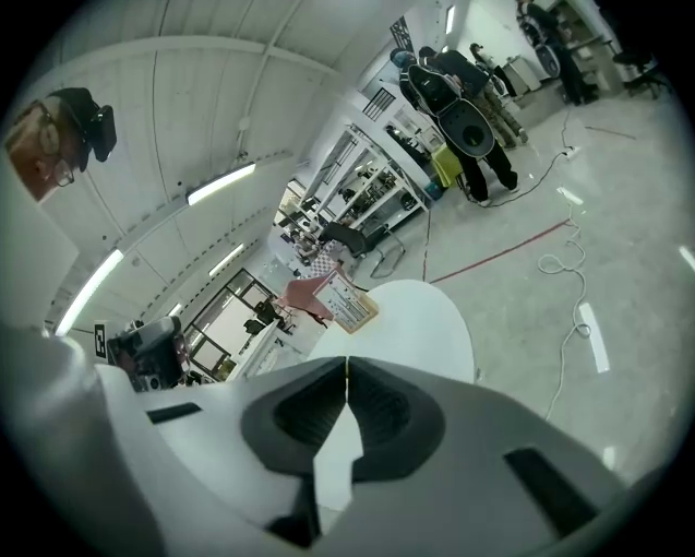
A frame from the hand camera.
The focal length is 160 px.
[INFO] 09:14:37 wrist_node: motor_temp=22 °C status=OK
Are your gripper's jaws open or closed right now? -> Closed, with the tips together
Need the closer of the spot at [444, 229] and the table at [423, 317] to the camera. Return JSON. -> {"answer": "table at [423, 317]"}
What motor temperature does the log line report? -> 22 °C
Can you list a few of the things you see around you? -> People, a white table, a chair, shelving, ceiling lights, a white cable
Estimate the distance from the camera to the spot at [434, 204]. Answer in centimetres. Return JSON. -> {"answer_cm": 226}
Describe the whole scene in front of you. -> I'm in a bright indoor workspace with a pale, shiny floor and long ceiling lights, seen tilted through a fisheye lens. A white rounded tabletop with a boxy, printed item at its edge is just beyond my gripper, and shelving and a chair are behind it. Several people stand farther back, and a person wearing glasses and a dark cap is at the upper left.
